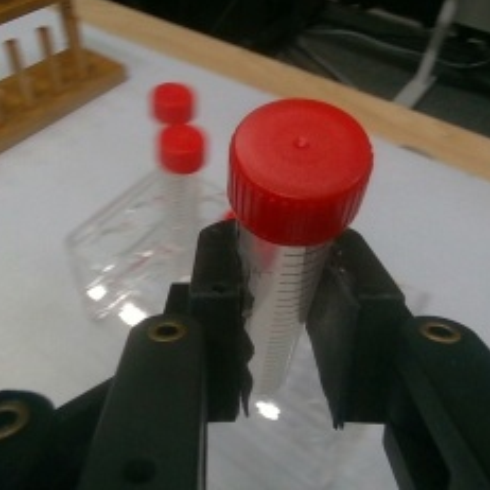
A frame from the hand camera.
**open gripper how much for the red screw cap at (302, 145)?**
Around 20 millimeters across.

